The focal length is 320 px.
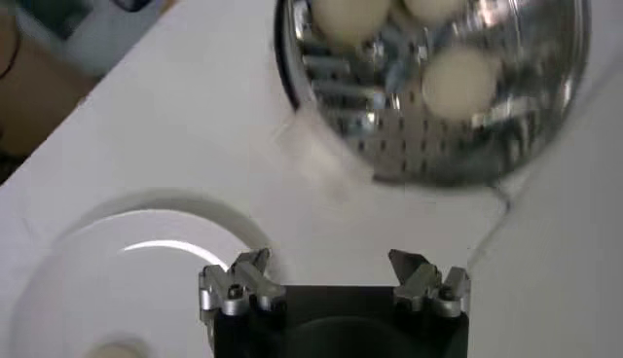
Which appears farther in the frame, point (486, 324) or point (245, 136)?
point (486, 324)

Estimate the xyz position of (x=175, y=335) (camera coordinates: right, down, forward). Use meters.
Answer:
(-0.193, 0.214, 0.438)

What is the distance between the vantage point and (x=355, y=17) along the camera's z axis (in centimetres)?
28.2

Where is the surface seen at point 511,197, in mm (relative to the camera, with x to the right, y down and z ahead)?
(349, 31, 562)

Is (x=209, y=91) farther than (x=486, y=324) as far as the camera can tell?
No

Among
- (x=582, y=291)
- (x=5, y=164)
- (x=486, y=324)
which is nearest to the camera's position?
(x=486, y=324)

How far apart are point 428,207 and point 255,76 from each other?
13.42 inches

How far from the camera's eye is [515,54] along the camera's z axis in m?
0.37

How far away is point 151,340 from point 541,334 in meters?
0.67

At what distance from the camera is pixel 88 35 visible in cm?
83.1

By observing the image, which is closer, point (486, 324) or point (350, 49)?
point (350, 49)

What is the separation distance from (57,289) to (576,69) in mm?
626

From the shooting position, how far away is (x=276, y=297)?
14.7 centimetres

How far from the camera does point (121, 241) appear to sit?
407 millimetres

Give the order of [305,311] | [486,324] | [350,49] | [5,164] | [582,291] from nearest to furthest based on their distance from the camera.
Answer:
[305,311] < [350,49] < [486,324] < [582,291] < [5,164]

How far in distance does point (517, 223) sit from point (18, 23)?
1232mm

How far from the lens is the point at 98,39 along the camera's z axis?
83.9 cm

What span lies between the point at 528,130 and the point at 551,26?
0.399 ft

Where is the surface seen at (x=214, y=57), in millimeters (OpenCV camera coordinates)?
(-137, -167, 432)

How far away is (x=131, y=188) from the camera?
41.7cm

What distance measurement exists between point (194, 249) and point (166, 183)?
0.10m

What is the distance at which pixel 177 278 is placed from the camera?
43.3cm

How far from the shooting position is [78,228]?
405mm
